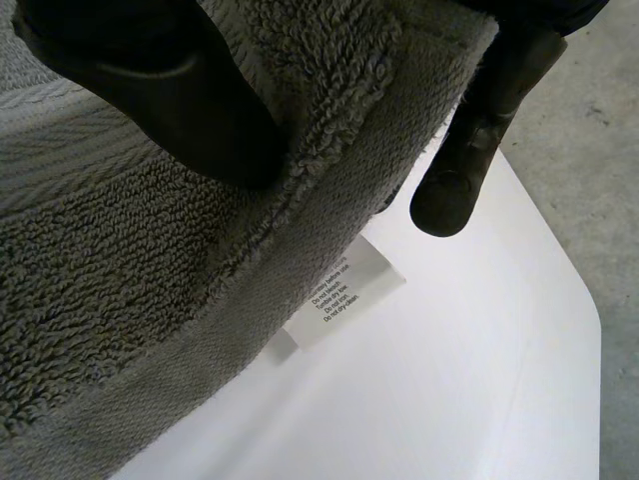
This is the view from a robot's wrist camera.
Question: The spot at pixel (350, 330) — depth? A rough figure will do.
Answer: Around 20 cm.

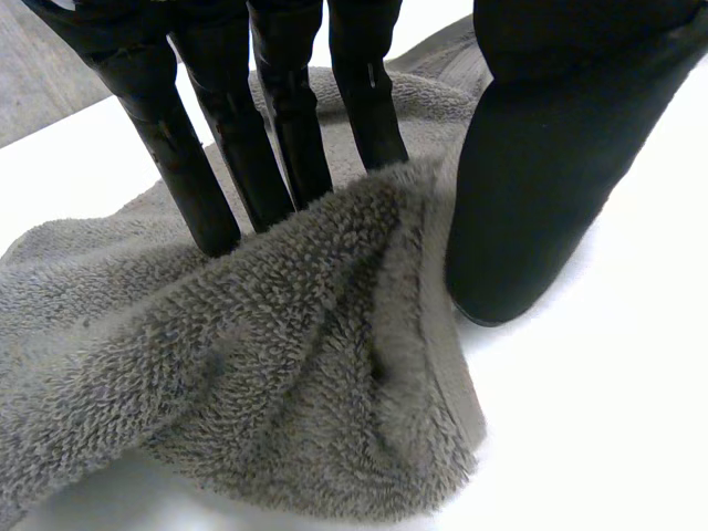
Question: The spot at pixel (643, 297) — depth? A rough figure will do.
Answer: Around 19 cm.

